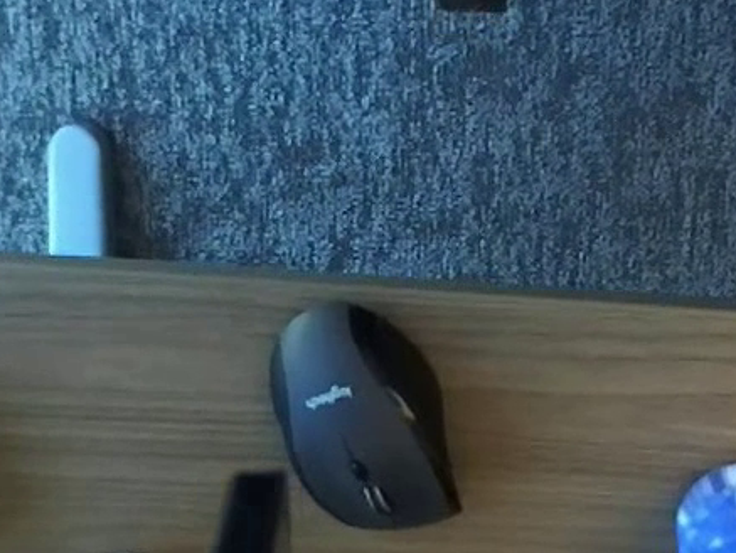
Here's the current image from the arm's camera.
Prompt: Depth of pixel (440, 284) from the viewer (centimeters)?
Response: 51.9

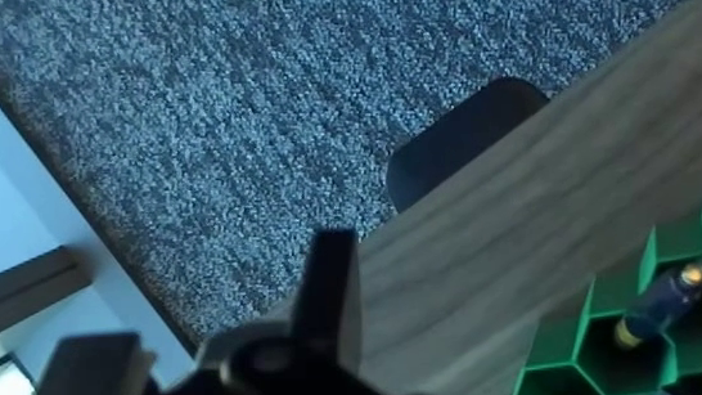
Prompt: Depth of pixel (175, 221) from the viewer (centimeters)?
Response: 116.8

